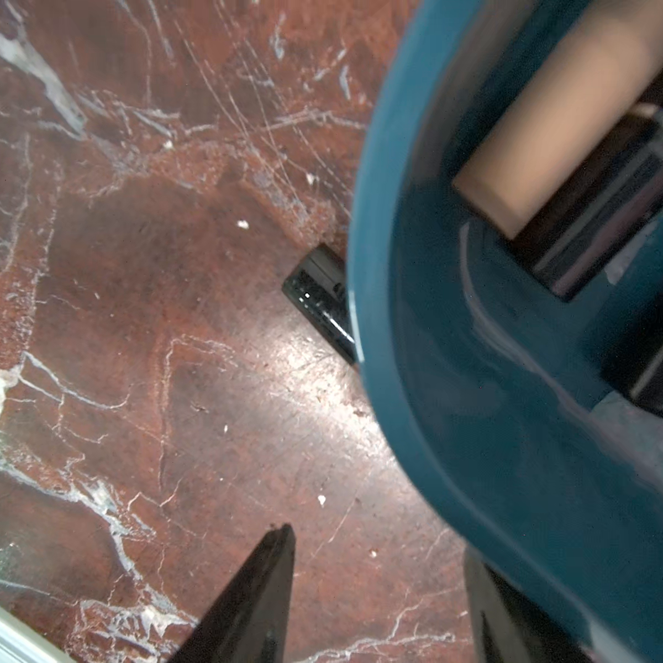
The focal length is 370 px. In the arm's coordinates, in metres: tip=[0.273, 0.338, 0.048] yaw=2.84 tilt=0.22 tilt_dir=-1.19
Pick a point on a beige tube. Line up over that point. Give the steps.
Beige tube: pixel (626, 37)
Spot straight below the gripper: (396, 451)
Error right in the picture ≈ 0.047 m
Error up in the picture ≈ 0.108 m
Picture right, in the arm's axes = (cos(yaw), sin(yaw)) = (cos(2.84), sin(2.84)) = (-0.955, 0.297)
Picture up, in the arm's axes = (-sin(yaw), cos(yaw)) = (-0.297, -0.955)
Move = error right × picture right + error up × picture up = 0.047 × (-0.955, 0.297) + 0.108 × (-0.297, -0.955) = (-0.077, -0.089) m
New position = tip + move = (0.273, 0.338) + (-0.077, -0.089) = (0.196, 0.249) m
Length of the move = √((-0.077)² + (-0.089)²) = 0.118 m
Lined up to begin with (within 0.02 m)? 0.118 ≥ 0.02, so no
